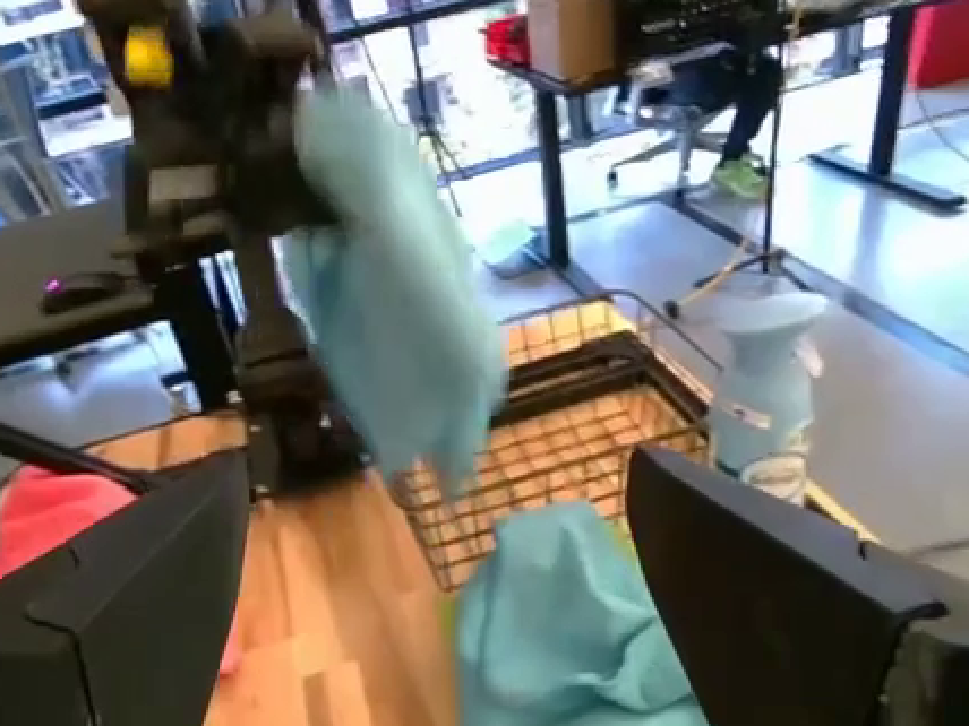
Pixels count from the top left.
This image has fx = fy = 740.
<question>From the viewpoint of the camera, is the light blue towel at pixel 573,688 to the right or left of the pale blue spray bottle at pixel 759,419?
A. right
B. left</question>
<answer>B</answer>
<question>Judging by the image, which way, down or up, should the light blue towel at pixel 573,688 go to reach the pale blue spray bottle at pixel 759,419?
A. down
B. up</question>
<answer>B</answer>
